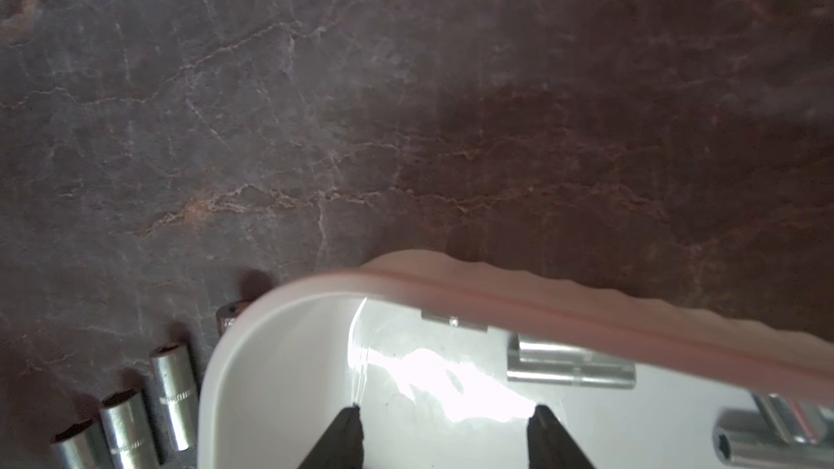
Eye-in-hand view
Q1. Would the hand remain short of the longer socket located at (799, 458) following a 30 millimetres forward move along its axis?
A1. no

Q2. Would you need to slide right to line up with the longer socket located at (799, 458)?
A2. yes

